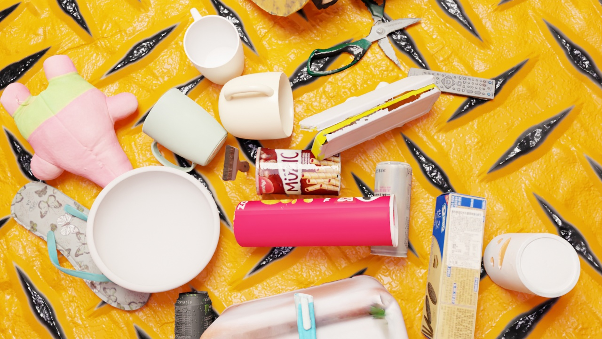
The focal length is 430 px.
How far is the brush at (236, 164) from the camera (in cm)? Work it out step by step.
Opposite edges: (228, 144), (228, 180)
Real size across the view ≈ 5.0 cm
Size in the image = 180 - 144 = 36 px
Depth = focal length * real size / size in the image = 430 * 5.0 / 36 = 59.7 cm
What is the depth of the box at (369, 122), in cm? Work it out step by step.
Opposite edges: (311, 148), (441, 91)
Real size across the view ≈ 19.9 cm
Size in the image = sqrt((441 - 311)^2 + (148 - 91)^2) = 142 px
Depth = focal length * real size / size in the image = 430 * 19.9 / 142 = 60.3 cm
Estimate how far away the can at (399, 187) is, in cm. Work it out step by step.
Opposite edges: (394, 161), (388, 256)
Real size across the view ≈ 13.9 cm
Size in the image = sqrt((394 - 388)^2 + (256 - 161)^2) = 95 px
Depth = focal length * real size / size in the image = 430 * 13.9 / 95 = 62.9 cm
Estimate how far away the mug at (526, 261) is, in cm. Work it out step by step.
Opposite edges: (484, 265), (580, 265)
Real size across the view ≈ 13.2 cm
Size in the image = 580 - 484 = 96 px
Depth = focal length * real size / size in the image = 430 * 13.2 / 96 = 59.1 cm
